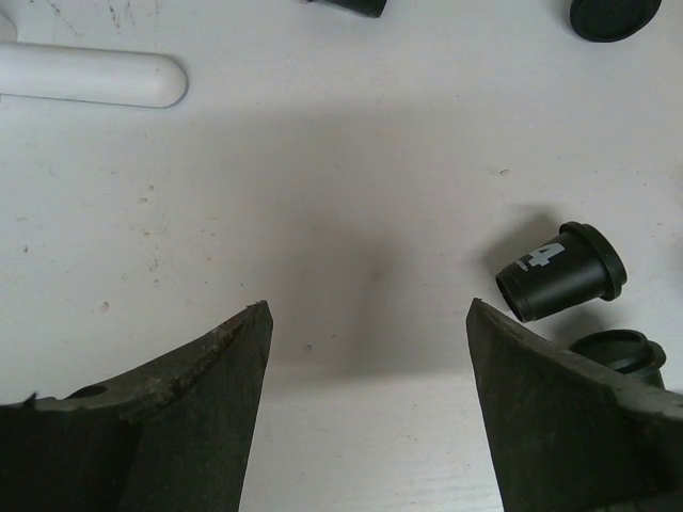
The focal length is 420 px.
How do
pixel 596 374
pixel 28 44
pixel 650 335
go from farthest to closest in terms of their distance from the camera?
pixel 28 44
pixel 650 335
pixel 596 374

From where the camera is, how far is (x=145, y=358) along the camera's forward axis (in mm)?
192

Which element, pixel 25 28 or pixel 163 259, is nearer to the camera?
pixel 163 259

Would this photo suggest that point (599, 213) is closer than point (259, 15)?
Yes

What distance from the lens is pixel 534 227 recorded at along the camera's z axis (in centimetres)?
19.5

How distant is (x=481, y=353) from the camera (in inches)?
4.93

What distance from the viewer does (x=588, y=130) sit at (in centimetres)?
20.2

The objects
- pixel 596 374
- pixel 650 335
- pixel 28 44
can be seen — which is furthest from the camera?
pixel 28 44

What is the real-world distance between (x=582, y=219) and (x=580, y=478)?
15.0 centimetres

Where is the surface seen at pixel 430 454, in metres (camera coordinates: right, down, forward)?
(0.038, 0.085, 0.179)

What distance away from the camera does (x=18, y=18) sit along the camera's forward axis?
229 millimetres

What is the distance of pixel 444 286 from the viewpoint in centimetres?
19.2

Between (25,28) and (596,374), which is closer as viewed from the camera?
(596,374)

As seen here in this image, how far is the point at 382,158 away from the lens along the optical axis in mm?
204

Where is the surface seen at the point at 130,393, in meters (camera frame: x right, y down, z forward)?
(-0.039, 0.025, 0.075)

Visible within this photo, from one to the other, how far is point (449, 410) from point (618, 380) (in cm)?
11.3

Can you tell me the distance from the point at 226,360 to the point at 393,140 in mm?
143

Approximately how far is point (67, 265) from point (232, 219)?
0.275 ft

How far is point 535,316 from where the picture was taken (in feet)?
0.559

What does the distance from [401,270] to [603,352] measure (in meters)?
0.087

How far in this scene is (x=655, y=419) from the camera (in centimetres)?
5.8

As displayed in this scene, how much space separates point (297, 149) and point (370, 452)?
145 mm

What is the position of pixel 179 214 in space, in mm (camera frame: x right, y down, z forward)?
(-80, -21, 204)
